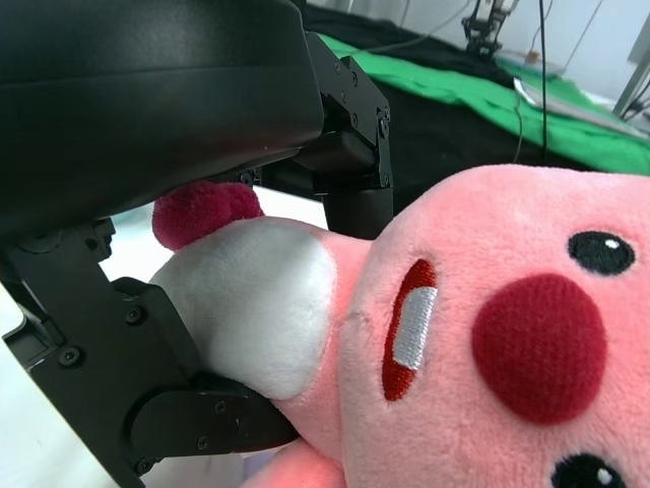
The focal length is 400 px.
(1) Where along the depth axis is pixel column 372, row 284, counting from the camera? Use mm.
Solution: 89 millimetres
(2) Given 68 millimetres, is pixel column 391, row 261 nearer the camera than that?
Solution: no
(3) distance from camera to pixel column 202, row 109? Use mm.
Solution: 65 millimetres
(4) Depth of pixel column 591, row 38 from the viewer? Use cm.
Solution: 156.1 centimetres
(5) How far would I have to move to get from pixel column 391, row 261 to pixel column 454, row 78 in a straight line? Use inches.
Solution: 32.6 inches
